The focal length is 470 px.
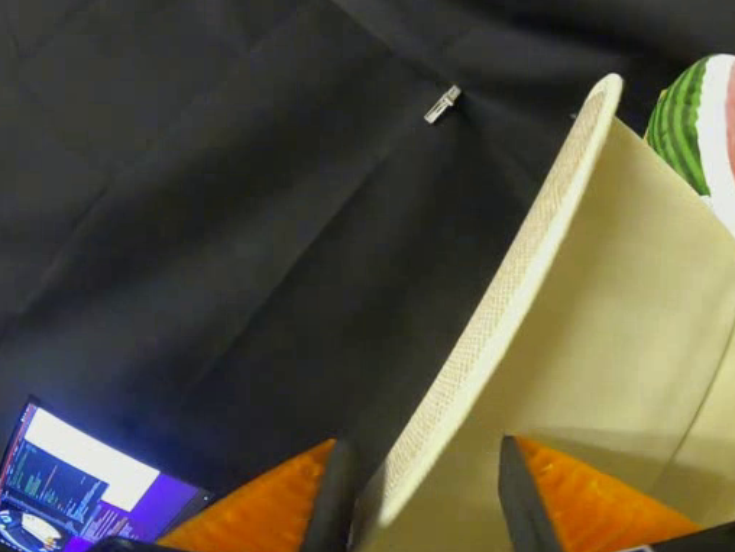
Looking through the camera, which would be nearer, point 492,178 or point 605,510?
point 605,510

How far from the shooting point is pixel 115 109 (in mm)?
796

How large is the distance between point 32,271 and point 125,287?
222 mm

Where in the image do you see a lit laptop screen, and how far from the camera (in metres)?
(80, 493), 0.610 metres

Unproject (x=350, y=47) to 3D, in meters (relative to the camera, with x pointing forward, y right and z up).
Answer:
(0.895, -0.048, 0.550)

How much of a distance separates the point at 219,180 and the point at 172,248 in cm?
17.4

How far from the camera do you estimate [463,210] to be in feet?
3.252

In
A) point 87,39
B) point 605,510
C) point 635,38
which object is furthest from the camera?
point 87,39

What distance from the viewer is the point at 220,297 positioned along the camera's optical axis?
2.931 feet

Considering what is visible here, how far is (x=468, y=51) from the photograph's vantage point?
2.762 ft

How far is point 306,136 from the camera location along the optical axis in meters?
0.906

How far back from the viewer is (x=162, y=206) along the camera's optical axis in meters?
0.843

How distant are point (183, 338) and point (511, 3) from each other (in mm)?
948

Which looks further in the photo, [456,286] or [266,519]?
[456,286]

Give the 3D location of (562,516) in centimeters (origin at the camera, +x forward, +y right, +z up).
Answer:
(9.2, 4.4, -6.7)

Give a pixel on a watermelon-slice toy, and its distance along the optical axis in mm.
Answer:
(716, 131), 367 mm

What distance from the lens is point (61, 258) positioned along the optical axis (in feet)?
2.656

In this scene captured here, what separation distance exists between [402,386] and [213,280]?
1.497ft

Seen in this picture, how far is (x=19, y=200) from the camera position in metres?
0.765
